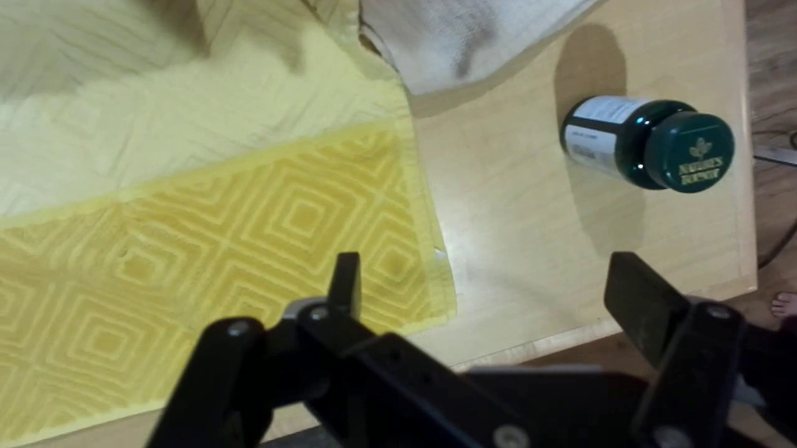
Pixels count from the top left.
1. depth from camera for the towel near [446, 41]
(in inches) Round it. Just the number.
11
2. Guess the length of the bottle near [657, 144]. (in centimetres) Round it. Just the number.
11
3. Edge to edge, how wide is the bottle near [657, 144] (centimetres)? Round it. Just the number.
5
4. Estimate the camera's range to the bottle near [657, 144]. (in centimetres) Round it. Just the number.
23
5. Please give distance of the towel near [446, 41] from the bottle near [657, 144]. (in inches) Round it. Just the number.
5
